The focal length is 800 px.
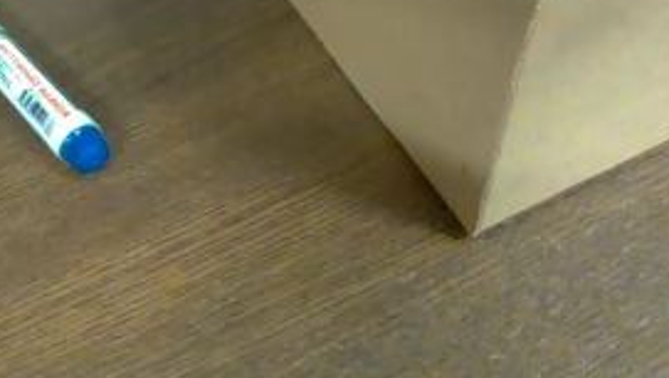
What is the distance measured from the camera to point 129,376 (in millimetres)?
212

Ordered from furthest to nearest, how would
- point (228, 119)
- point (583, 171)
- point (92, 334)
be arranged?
1. point (228, 119)
2. point (583, 171)
3. point (92, 334)

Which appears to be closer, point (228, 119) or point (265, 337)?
point (265, 337)

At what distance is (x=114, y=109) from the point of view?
0.262 meters

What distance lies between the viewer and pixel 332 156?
0.252 metres

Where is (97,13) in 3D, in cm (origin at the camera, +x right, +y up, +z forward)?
(-8.8, 6.5, 28.8)

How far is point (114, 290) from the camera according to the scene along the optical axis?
226 millimetres

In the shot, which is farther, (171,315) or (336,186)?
(336,186)

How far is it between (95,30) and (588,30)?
0.177 meters

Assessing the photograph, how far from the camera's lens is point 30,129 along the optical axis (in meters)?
0.258

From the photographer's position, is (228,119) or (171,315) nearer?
(171,315)

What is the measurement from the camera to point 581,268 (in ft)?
0.762

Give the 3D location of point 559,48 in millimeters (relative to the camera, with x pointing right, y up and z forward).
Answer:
(47, 30, 179)

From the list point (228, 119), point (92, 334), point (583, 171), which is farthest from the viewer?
point (228, 119)

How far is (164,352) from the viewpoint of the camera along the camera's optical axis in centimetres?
21.6

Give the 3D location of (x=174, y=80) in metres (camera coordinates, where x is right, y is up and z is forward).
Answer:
(-0.056, 0.037, 0.270)

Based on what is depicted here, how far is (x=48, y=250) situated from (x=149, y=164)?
0.137 feet

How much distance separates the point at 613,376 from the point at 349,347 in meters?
0.067

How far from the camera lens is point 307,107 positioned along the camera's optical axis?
0.263 meters

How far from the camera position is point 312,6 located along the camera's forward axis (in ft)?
0.878

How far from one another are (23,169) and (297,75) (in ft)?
0.314

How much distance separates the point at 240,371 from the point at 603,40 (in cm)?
12.0

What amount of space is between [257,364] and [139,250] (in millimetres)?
50
